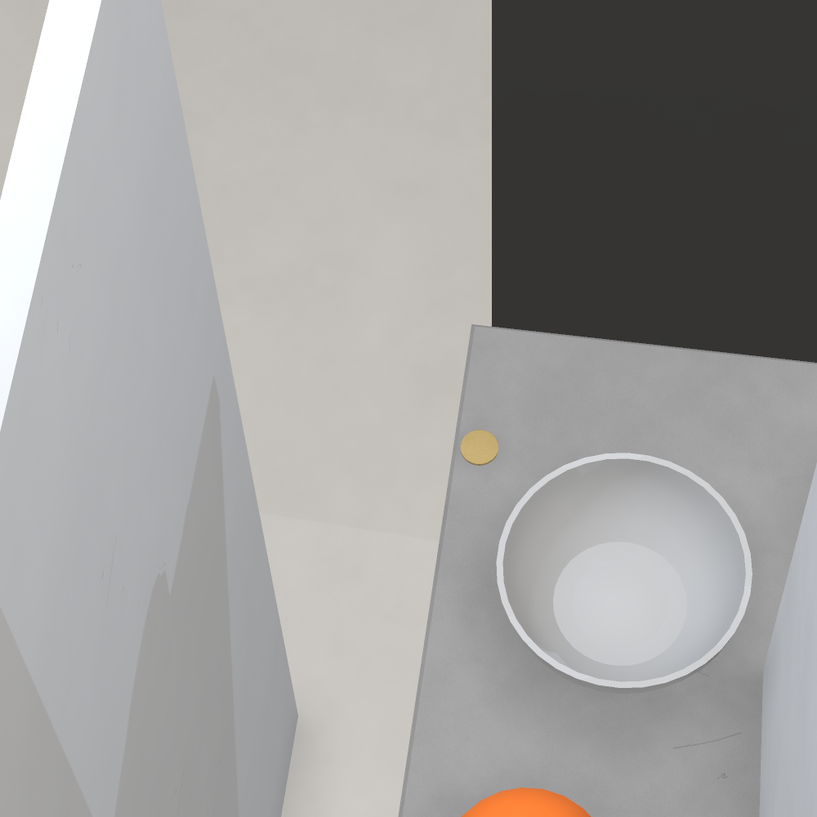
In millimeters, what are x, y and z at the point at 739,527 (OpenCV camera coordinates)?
(153, 55, 1208)

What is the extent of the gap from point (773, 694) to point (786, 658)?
5.9cm

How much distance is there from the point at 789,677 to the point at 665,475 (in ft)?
0.556

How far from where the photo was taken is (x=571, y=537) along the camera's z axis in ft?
4.095

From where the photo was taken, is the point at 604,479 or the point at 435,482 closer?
the point at 604,479

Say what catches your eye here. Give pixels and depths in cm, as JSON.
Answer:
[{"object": "bowl", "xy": [623, 572], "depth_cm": 124.7}]

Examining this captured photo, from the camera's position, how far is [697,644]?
3.993 ft

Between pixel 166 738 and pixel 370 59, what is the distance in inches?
37.26

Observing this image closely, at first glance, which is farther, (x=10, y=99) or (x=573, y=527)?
(x=10, y=99)

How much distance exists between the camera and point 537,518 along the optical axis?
1.233m

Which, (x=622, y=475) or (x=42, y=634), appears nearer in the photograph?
(x=42, y=634)

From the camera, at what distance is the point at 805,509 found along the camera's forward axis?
3.475 ft

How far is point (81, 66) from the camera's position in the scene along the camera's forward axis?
0.990 metres

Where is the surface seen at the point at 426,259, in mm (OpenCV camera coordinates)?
(15, -119, 2082)

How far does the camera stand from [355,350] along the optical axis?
2047mm

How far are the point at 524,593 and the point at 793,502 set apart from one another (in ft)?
0.471

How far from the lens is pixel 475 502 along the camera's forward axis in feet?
4.167

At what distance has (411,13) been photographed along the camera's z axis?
2.188m
